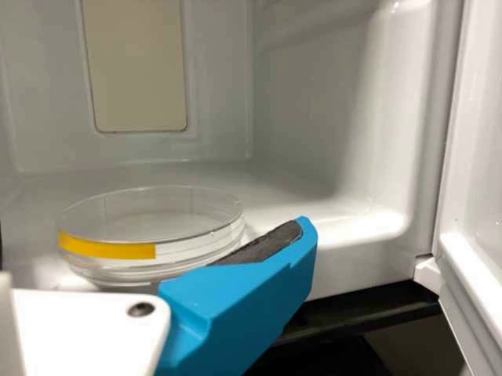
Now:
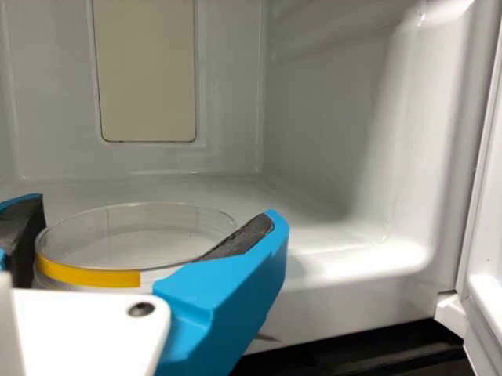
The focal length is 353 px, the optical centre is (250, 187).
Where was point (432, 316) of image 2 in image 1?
[411, 278]
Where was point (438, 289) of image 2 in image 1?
[416, 253]
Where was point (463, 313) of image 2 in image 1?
[438, 272]
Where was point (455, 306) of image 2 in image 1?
[431, 267]
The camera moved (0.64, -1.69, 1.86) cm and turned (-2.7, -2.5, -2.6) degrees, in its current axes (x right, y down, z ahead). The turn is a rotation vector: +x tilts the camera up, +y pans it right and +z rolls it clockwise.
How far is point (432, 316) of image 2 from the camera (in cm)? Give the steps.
In image 1: (411, 278)
Lens distortion: small
With the camera's turn undone = (411, 278) rotated by (2.7, 2.5, 2.6) degrees = (424, 270)
Disparity in y = 270 − 316 = -46 px
Pixels from centre = 270 − 187 = 83 px
Depth = (focal length × move down − pixels from centre × move ahead) ÷ disparity = (353 × (-1.69) − 83 × 1.86) ÷ (-46) = (-596.57 − 154.38) ÷ (-46) = -750.95 ÷ (-46) = 16.3 cm
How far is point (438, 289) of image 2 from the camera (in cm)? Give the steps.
In image 1: (416, 253)
Lens distortion: small
With the camera's turn undone = (416, 253) rotated by (2.7, 2.5, 2.6) degrees = (431, 245)
Disparity in y = 245 − 289 = -44 px
Pixels from centre = 245 − 187 = 58 px
Depth = (focal length × move down − pixels from centre × move ahead) ÷ disparity = (353 × (-1.69) − 58 × 1.86) ÷ (-44) = (-596.57 − 107.88) ÷ (-44) = -704.45 ÷ (-44) = 16.0 cm
